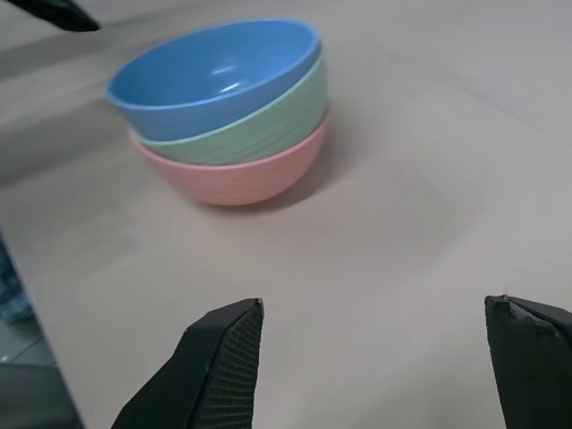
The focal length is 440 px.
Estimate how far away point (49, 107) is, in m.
0.395
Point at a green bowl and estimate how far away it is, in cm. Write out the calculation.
Location: (281, 124)
Endpoints: (176, 160), (326, 90)
Apparent size = √((326 − 176)² + (160 − 90)²) = 166 px
Physical size ≈ 10.0 cm
Depth = focal length × physical size / apparent size = 440 × 10.0 / 166 = 26.5 cm
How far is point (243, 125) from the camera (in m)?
0.234
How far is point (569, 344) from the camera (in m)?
0.069
